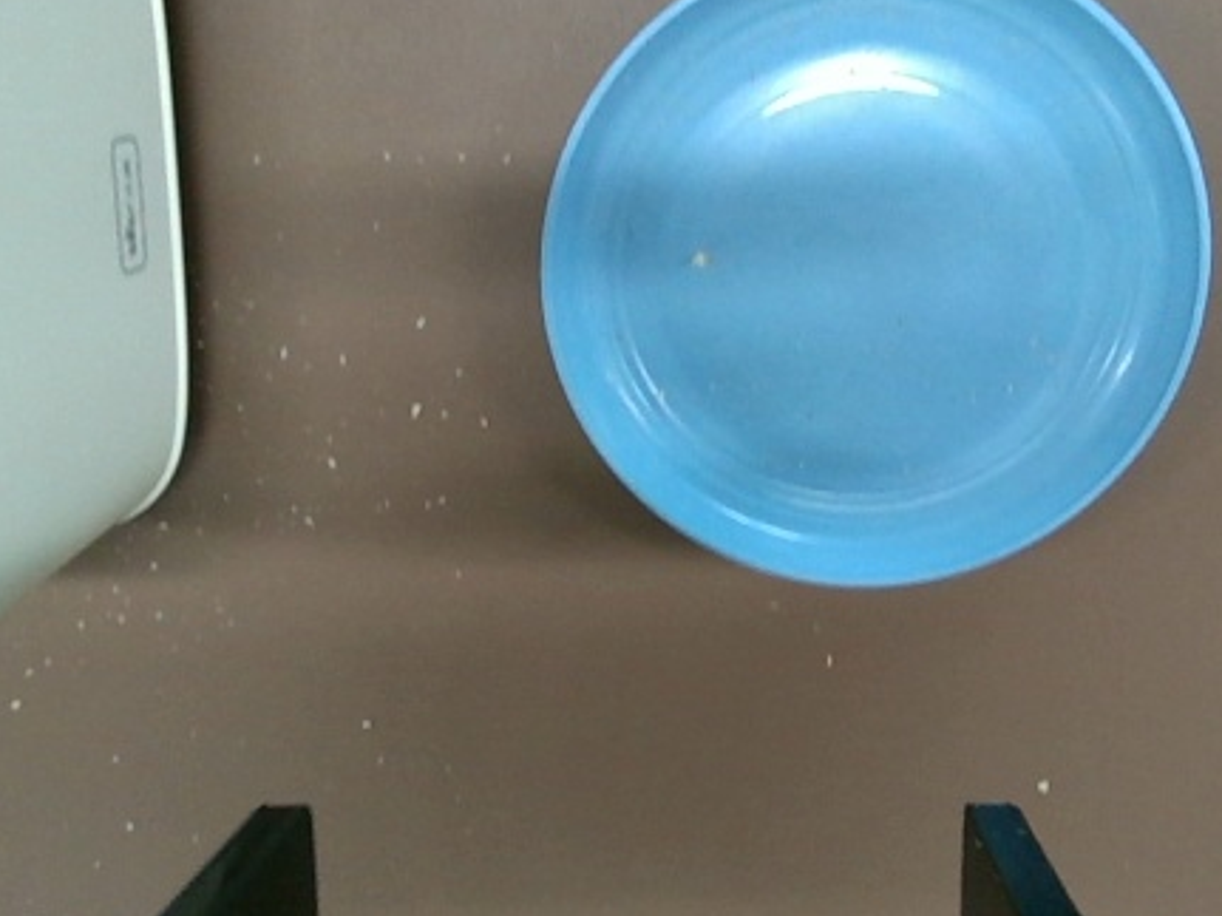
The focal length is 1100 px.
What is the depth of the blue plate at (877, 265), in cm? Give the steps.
Physical span: about 19.7 cm
Edge pixels: (542, 256), (1209, 256)
Apparent span = 1209 - 542 = 667 px
Distance = focal length * physical span / apparent span = 1100 * 19.7 / 667 = 32.5 cm
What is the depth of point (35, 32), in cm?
25.7
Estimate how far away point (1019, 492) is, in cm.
35.7
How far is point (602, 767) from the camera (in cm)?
41.5
